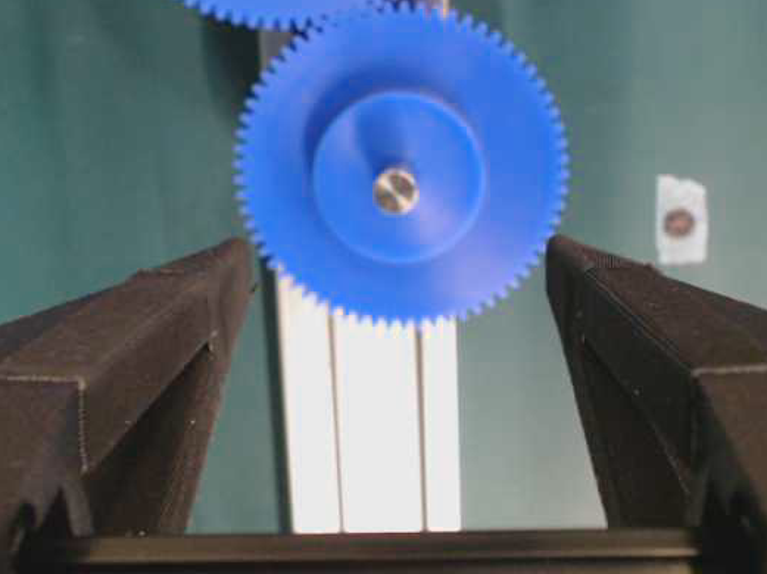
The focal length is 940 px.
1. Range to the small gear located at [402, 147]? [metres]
0.264 m
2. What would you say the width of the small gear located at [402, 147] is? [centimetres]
9.7 cm
